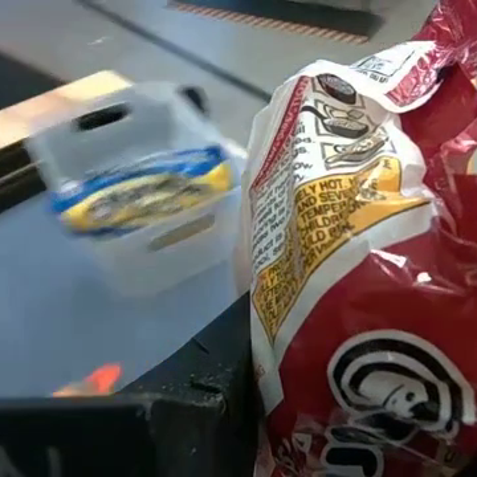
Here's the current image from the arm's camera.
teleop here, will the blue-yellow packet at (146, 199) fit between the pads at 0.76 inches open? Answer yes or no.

no

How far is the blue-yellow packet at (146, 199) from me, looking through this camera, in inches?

11.5 inches or so.

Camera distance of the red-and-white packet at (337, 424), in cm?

The red-and-white packet at (337, 424) sits about 6.9 centimeters away.

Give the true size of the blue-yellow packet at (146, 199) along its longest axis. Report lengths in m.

Looks like 0.115 meters.

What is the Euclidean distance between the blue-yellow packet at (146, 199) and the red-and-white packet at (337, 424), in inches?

Approximately 10.1 inches.

